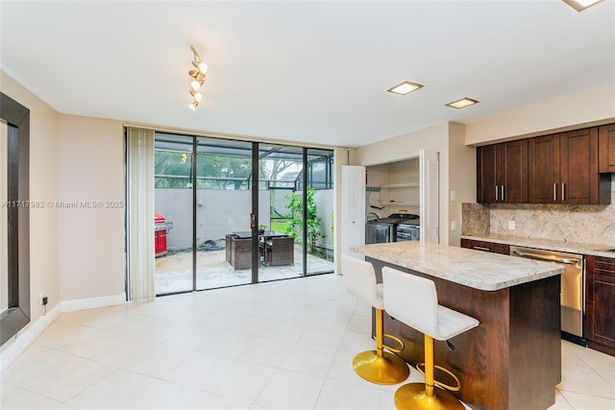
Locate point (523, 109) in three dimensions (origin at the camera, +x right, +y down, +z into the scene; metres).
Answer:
(2.44, -1.08, 3.21)

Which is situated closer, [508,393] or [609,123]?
[508,393]

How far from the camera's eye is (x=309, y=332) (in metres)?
2.96

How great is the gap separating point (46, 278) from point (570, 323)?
17.8 feet

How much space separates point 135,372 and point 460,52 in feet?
11.4

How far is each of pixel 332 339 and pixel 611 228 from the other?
10.3 ft

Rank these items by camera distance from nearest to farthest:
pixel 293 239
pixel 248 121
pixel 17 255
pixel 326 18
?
pixel 326 18
pixel 17 255
pixel 248 121
pixel 293 239

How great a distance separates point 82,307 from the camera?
354 cm

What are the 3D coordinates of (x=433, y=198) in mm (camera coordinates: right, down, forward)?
(1648, -88, 3701)

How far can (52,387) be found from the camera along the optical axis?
209 cm

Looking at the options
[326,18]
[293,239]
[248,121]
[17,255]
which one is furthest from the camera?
[293,239]

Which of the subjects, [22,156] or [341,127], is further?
[341,127]

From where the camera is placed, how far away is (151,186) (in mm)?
3842

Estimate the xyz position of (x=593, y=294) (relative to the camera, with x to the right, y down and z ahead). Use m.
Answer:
(2.63, 0.82, 2.61)

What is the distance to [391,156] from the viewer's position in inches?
181

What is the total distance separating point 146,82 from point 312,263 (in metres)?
3.93

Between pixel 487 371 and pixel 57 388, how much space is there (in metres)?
2.99

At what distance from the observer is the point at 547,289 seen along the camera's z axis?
6.14 ft

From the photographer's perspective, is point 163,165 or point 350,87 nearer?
point 350,87

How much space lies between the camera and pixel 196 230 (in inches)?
169

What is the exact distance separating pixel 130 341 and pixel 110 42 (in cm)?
260

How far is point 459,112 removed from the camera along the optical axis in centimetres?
334

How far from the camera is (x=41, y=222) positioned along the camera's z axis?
9.85 feet
